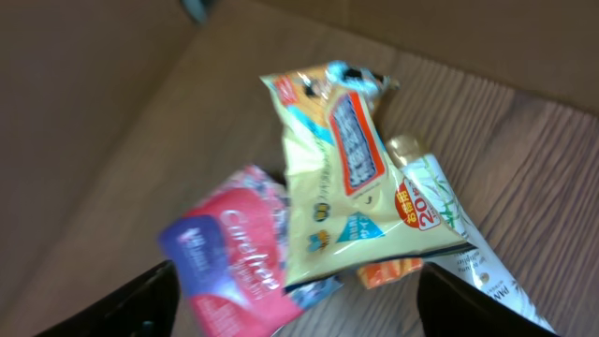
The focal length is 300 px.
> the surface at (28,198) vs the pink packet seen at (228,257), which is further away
the surface at (28,198)
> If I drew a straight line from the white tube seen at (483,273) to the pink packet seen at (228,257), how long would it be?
21cm
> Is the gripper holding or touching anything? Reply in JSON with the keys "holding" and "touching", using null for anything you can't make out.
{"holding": null, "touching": null}
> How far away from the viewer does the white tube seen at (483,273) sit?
25cm
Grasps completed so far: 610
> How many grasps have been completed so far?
610 grasps
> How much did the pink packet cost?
Can't tell from the photo.
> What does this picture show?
A gripper's dark fingertips are at the bottom of the view, above a brown wood-grain surface with a pale yellow packet, a pink and purple packet and a white tube on it.
